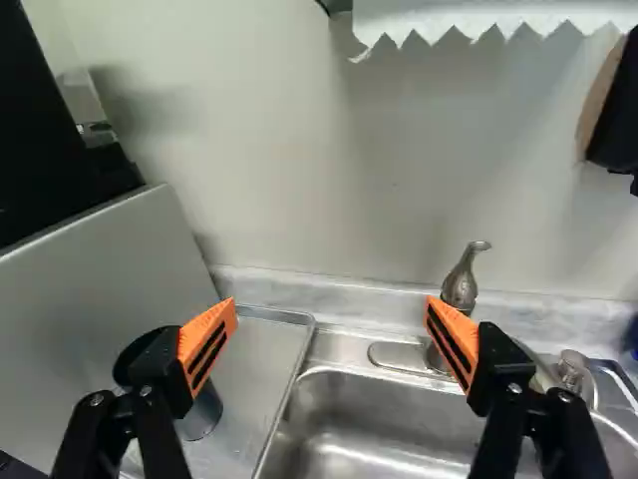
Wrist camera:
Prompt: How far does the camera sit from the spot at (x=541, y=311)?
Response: 42.7 centimetres

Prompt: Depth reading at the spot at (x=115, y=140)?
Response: 36.5 centimetres

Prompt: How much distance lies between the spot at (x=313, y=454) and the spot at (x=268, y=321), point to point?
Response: 28.1 centimetres

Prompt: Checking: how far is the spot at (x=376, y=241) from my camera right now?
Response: 45.8 centimetres

